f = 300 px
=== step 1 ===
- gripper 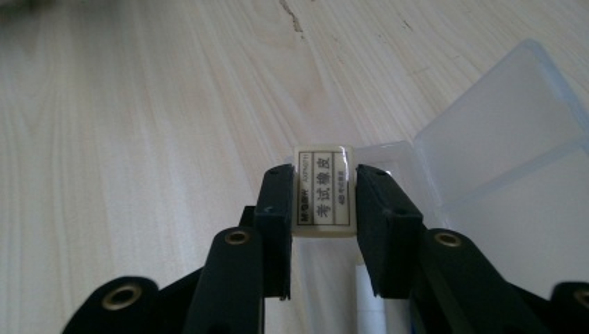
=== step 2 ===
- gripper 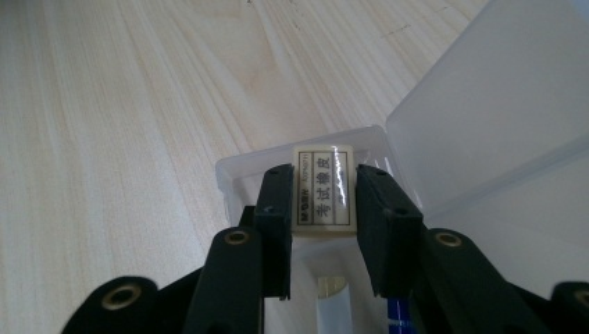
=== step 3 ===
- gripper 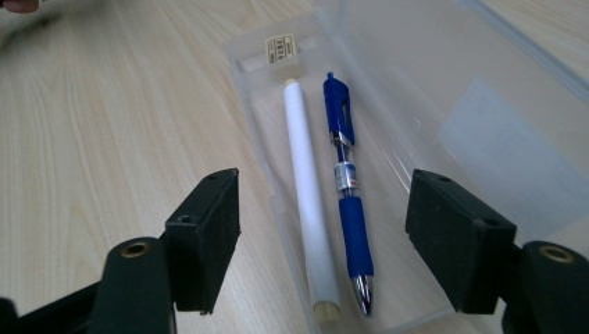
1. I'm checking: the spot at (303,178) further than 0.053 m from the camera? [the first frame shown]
Yes
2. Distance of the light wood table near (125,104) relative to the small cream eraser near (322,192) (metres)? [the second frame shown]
0.128 m
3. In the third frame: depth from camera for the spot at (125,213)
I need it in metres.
0.185 m
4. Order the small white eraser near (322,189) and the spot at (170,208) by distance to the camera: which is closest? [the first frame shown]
The small white eraser near (322,189)
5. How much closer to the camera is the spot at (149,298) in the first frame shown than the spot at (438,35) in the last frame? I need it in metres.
0.062 m
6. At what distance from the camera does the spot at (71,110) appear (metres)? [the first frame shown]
0.204 m
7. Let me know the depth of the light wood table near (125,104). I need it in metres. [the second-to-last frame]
0.162 m
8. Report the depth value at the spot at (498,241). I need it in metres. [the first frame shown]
0.124 m
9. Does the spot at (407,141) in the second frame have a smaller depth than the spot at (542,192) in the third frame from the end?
No
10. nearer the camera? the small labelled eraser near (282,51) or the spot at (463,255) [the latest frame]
The spot at (463,255)
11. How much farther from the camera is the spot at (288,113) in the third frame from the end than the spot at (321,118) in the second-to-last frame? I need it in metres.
0.050 m
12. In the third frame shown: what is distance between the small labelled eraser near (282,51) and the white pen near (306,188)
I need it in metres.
0.113 m
